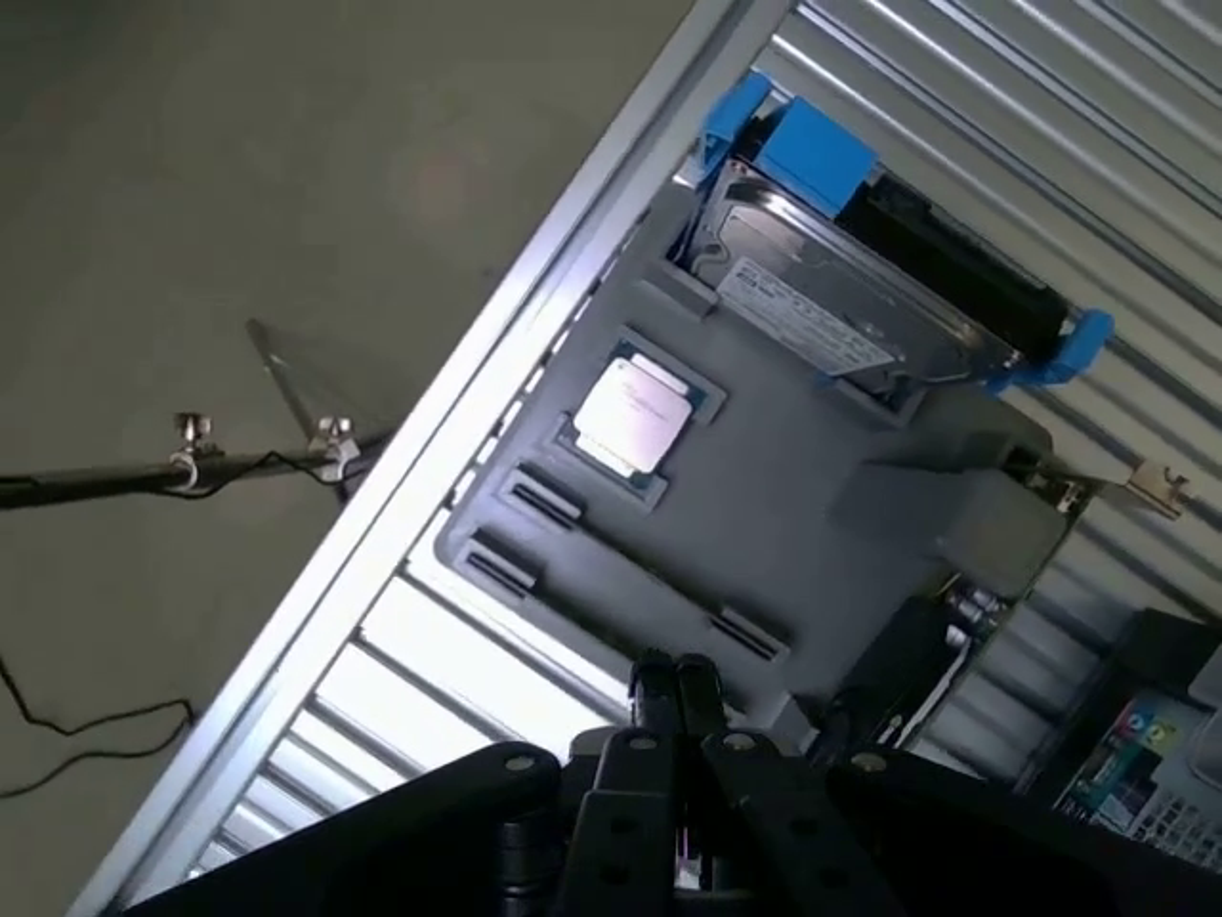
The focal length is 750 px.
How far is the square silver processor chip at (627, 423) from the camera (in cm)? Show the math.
True span ≈ 4.9 cm
Endpoints: (601, 463), (663, 369)
Apparent span = √((663 - 601)² + (463 - 369)²) = 113 px
Distance from the camera = focal length · true span / apparent span = 750 · 4.9 / 113 = 32.5 cm
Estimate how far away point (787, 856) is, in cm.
7.9
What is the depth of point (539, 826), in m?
0.097
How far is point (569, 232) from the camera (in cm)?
34.8
